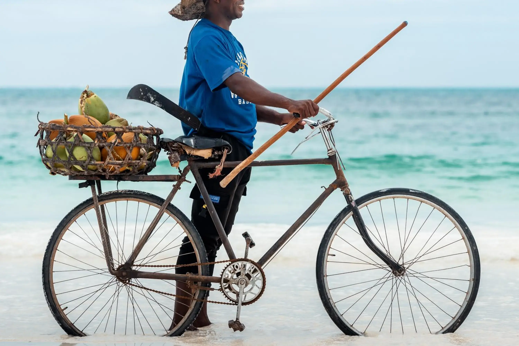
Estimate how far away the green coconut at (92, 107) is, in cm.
546.1
